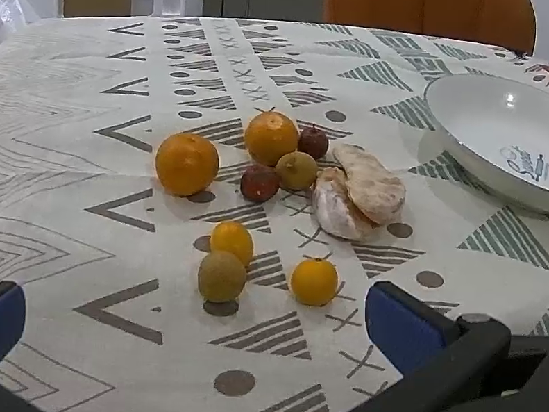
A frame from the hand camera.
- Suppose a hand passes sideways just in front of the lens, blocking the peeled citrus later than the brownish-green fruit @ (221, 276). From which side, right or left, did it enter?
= left
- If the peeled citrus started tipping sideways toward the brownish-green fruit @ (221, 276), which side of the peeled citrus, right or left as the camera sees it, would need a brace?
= left
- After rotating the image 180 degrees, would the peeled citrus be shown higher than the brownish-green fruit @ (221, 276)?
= no
